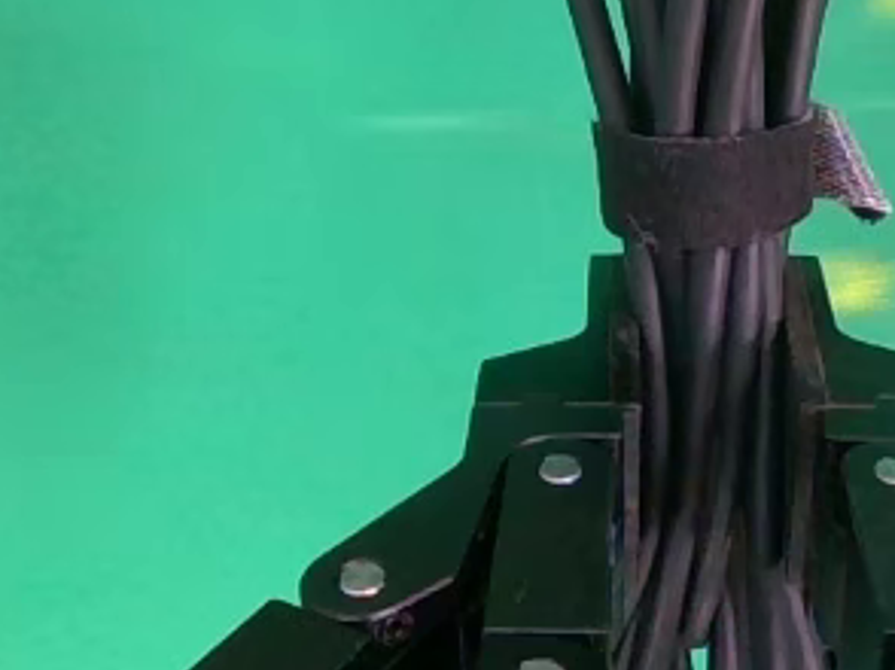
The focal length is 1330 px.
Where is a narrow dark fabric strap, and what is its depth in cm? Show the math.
Location: (726, 178)
Opposite edges: (738, 134), (749, 243)
Apparent size = sqrt((749 - 738)^2 + (243 - 134)^2) = 110 px
Physical size: about 1.1 cm
Distance from the camera = focal length * physical size / apparent size = 1330 * 1.1 / 110 = 13.3 cm
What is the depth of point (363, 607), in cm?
10.6
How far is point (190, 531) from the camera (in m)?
0.330
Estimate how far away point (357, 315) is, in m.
0.299
